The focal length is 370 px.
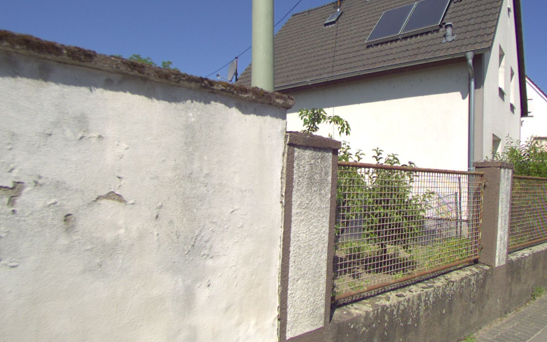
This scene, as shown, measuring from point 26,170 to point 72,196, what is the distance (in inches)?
6.2

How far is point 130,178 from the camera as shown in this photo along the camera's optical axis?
1.52 metres

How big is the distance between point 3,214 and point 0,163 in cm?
16

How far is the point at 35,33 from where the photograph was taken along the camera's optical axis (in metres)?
1.29

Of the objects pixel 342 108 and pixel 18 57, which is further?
pixel 342 108

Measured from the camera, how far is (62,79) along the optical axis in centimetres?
137

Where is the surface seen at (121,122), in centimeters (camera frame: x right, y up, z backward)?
(-55, 17, -138)

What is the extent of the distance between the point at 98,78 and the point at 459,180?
10.6 ft

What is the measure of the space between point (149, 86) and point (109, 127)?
21cm

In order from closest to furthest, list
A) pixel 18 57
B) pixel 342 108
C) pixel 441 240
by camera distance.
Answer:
pixel 18 57, pixel 441 240, pixel 342 108

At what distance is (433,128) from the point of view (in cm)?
959

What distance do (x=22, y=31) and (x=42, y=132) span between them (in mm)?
307

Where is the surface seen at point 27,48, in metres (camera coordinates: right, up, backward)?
(-0.80, 0.38, -1.26)

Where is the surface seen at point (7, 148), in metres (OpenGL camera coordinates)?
(-0.86, 0.07, -1.25)

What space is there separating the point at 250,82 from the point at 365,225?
5196 millimetres

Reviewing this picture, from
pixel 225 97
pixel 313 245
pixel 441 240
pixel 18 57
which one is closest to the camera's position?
pixel 18 57

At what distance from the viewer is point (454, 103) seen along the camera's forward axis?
929 centimetres

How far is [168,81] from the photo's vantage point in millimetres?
1485

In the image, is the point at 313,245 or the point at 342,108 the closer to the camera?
the point at 313,245

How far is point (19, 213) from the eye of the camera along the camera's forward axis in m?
1.27

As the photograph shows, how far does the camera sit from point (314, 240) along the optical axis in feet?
30.6

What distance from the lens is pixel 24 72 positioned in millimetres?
1282

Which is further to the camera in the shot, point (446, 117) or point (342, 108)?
point (342, 108)
